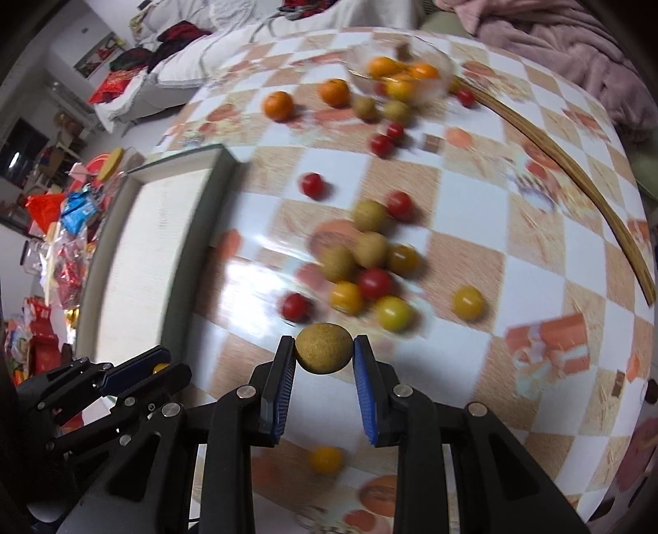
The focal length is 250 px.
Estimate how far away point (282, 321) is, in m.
0.190
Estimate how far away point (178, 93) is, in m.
1.004
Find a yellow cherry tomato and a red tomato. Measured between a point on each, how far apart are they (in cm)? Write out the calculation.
Yellow cherry tomato: pixel (394, 312), depth ≈ 15.4 cm
Red tomato: pixel (375, 282), depth ≈ 16.2 cm
Difference across the image ≈ 2.1 cm
Depth difference = 16.2 - 15.4 = 0.8 cm
Straight-line distance = √(difference across the image² + depth difference²) = √(2.1² + 0.8²) = 2.2 cm
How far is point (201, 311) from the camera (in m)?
0.212
